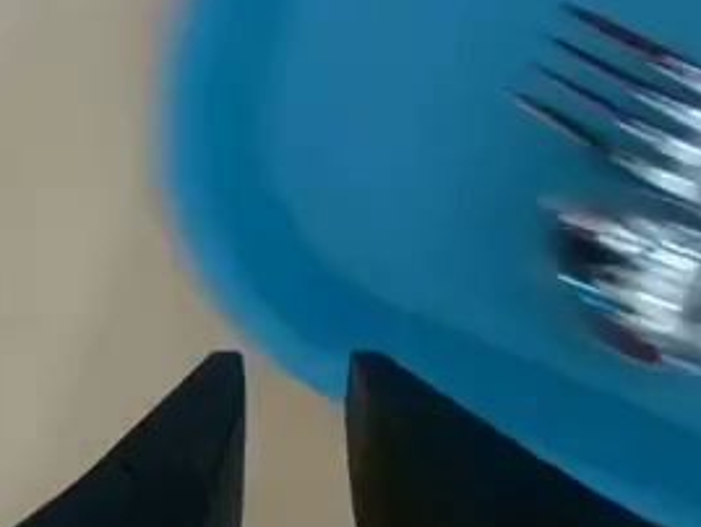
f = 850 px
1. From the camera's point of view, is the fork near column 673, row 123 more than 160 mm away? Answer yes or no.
yes
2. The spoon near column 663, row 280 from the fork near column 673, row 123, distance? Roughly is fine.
approximately 36 mm
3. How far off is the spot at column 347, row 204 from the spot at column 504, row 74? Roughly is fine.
approximately 48 mm
